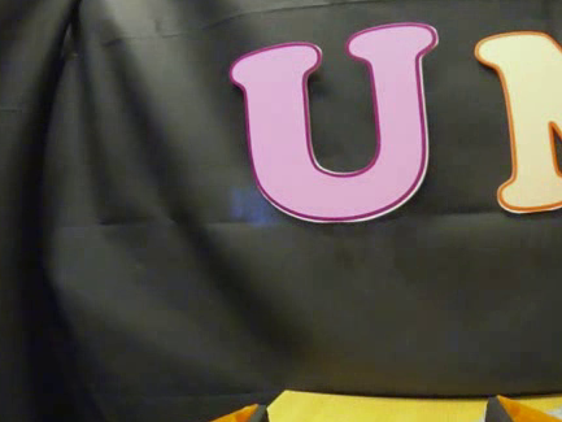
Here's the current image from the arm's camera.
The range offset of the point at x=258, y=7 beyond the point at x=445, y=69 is 10.9 cm.
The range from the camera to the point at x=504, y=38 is 51.2 cm.
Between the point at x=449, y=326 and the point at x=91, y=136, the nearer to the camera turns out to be the point at x=449, y=326.
